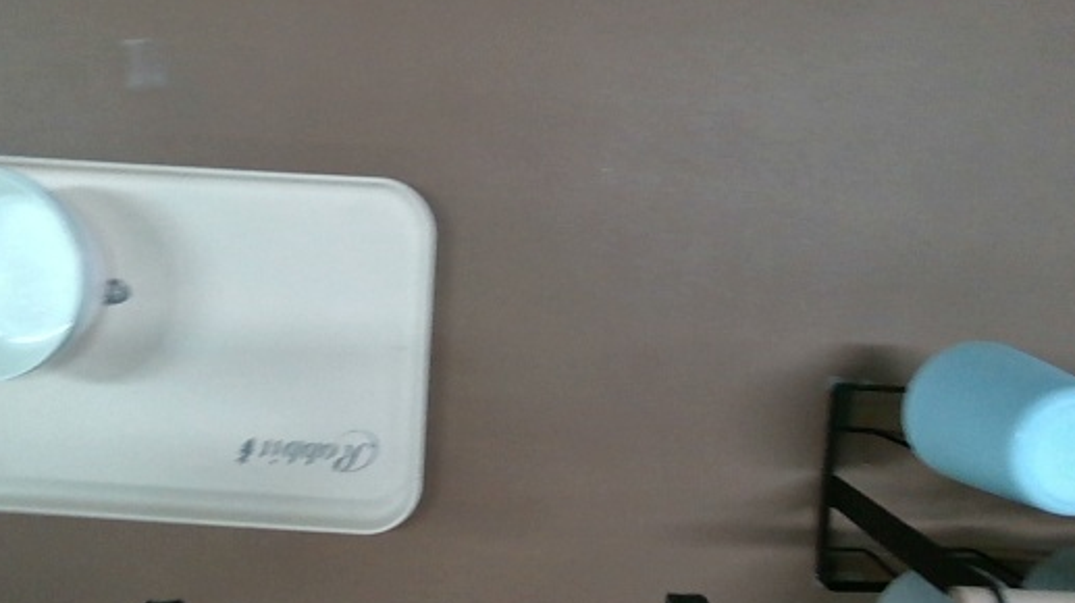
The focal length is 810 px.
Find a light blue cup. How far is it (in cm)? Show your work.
Location: (1003, 423)
Endpoints: (999, 494), (1050, 367)
Span in the image = sqrt((1050 - 999)**2 + (494 - 367)**2) = 137 px
Actual span ~ 6.2 cm
Distance = focal length * actual span / span in the image = 810 * 6.2 / 137 = 36.7 cm
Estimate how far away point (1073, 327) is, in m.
0.497
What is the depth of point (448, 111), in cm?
48.7
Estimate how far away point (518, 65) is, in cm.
48.4
